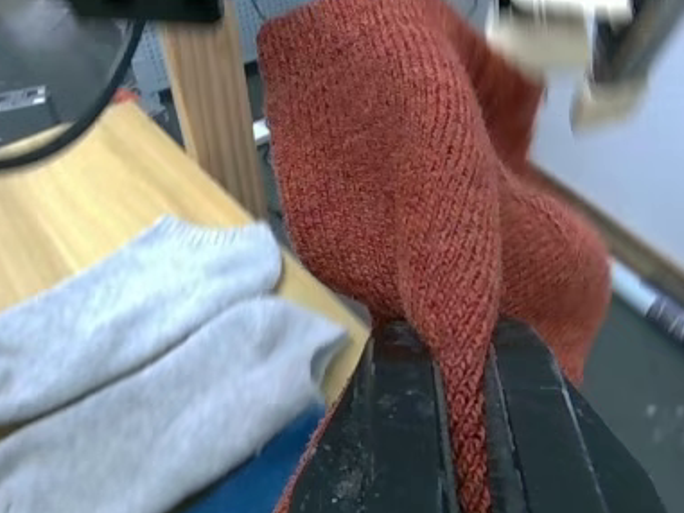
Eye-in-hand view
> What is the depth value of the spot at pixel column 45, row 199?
approximately 48 cm
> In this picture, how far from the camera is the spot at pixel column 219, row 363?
approximately 35 cm
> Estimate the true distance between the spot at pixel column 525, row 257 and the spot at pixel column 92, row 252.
approximately 38 cm
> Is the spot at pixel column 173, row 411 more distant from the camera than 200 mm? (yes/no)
yes
